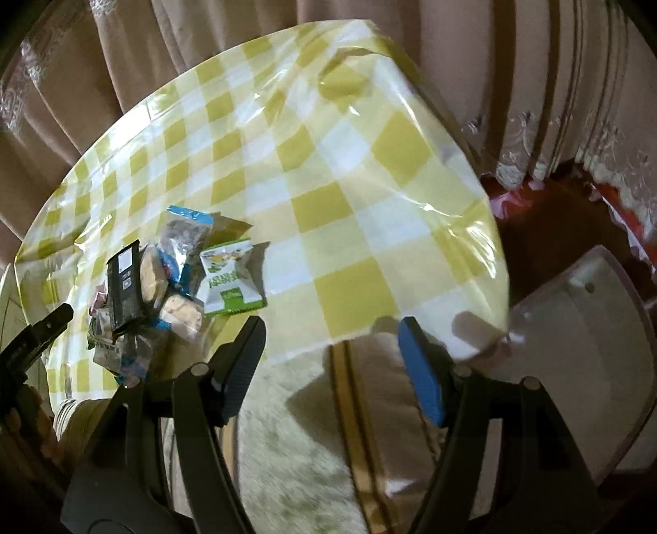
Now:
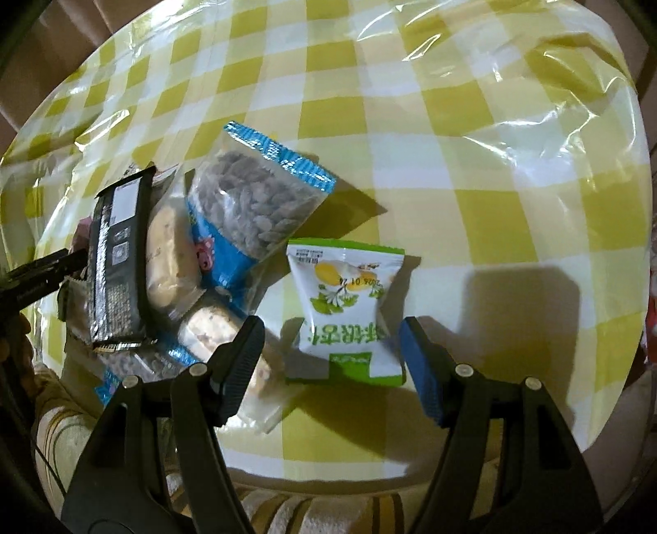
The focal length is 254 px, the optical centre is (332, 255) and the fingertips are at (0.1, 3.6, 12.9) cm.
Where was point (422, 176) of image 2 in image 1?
[272, 200]
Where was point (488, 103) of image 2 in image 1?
[311, 135]
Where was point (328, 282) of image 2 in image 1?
[216, 261]
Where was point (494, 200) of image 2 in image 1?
[316, 194]
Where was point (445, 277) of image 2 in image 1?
[283, 246]
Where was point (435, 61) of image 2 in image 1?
[282, 123]
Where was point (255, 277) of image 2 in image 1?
[193, 275]
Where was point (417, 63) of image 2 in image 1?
[274, 129]
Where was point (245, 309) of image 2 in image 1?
[190, 293]
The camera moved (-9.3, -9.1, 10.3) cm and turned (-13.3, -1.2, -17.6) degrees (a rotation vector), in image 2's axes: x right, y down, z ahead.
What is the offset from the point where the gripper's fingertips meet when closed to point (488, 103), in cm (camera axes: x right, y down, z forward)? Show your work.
Match in image 1: (311, 135)
Lens distortion: too large to triangulate
Estimated depth: about 15.2 cm
Right of the camera: about 12.9 cm
Down from the camera: about -12.6 cm
From the fingertips = (right, down, depth) - fingertips = (12.9, -12.6, 15.2) - (0.1, 3.6, 12.9) = (12.8, -16.2, 2.3) cm
Between the fingers? no
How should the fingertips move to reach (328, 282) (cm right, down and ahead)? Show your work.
Match in image 1: (216, 261)
Lens distortion: small
Corrected for the turn = (216, 261) rotated by (13.3, 1.2, 17.6) degrees = (231, 166)
Disparity in y = 166 - 282 = -116 px
Pixels from centre = 166 - 255 = -89 px
Depth = (focal length * move down - pixels from centre * move ahead) / disparity = (254 * (-9.1) - (-89) * 10.3) / (-116) = (-2311.4 - (-916.7)) / (-116) = -1394.7 / (-116) = 12.0 cm
Right of the camera = (x - centre x) * depth / focal length = (328 - 332) * 12.0 / 254 = -0.2 cm
Down from the camera = (y - centre y) * depth / focal length = (282 - 255) * 12.0 / 254 = 1.3 cm
From the fingertips = (right, down, depth) - fingertips = (-0.2, 1.3, 12.0) - (0.1, 3.6, 12.9) = (-0.3, -2.3, -0.9) cm
Between the fingers? no
